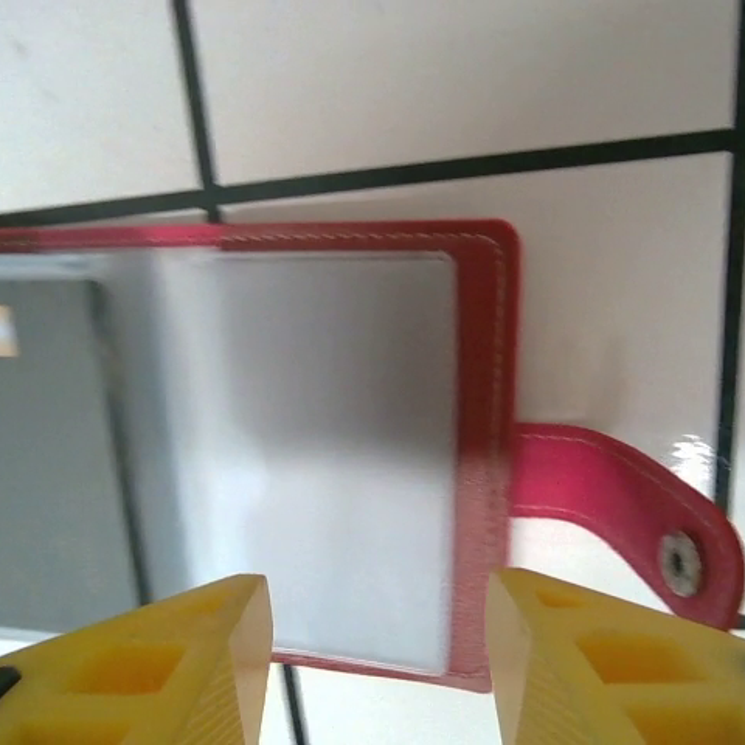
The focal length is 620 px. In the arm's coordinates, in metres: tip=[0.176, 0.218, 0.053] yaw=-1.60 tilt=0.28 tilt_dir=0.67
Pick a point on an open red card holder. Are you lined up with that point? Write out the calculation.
Open red card holder: pixel (488, 452)
Where the gripper would land: (407, 499)
Gap right in the picture: about 0.017 m
Gap up in the picture: about 0.011 m
Picture right, in the arm's axes = (cos(yaw), sin(yaw)) = (cos(-1.60), sin(-1.60)) = (-0.029, -1.000)
Picture up, in the arm's axes = (-sin(yaw), cos(yaw)) = (1.000, -0.029)
Move = gap right * picture right + gap up * picture up = 0.017 * (-0.029, -1.000) + 0.011 * (1.000, -0.029) = (0.011, -0.017) m
Goal = tip + move = (0.176, 0.218) + (0.011, -0.017) = (0.187, 0.201) m
Length of the move = sqrt(0.011^2 + (-0.017)^2) = 0.02025 m
Lined up (within 0.02 m)? 0.02025 >= 0.02, so no
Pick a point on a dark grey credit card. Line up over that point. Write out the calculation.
Dark grey credit card: pixel (14, 441)
Where the gripper would land: (407, 499)
Gap right in the picture: about -0.086 m
Gap up in the picture: about 0.011 m
Picture right, in the arm's axes = (cos(yaw), sin(yaw)) = (cos(-1.60), sin(-1.60)) = (-0.029, -1.000)
Picture up, in the arm's axes = (-sin(yaw), cos(yaw)) = (1.000, -0.029)
Move = gap right * picture right + gap up * picture up = -0.086 * (-0.029, -1.000) + 0.011 * (1.000, -0.029) = (0.013, 0.086) m
Goal = tip + move = (0.176, 0.218) + (0.013, 0.086) = (0.189, 0.304) m
Length of the move = sqrt(0.013^2 + 0.086^2) = 0.087 m
Lined up already (within 0.02 m)? 0.087 >= 0.02, so no
